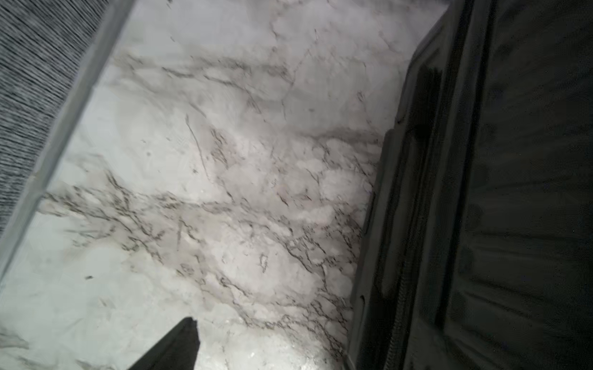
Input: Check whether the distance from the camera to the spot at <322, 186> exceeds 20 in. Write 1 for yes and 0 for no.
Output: 0
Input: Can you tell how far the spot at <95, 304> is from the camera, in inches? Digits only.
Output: 8.4
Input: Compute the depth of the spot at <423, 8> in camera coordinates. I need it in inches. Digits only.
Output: 11.4
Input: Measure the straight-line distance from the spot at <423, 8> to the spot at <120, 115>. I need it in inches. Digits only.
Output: 13.8
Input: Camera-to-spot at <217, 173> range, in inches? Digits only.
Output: 9.4
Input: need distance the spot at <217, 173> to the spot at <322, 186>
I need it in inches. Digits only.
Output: 4.2
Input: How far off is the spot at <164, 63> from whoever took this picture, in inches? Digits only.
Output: 9.6
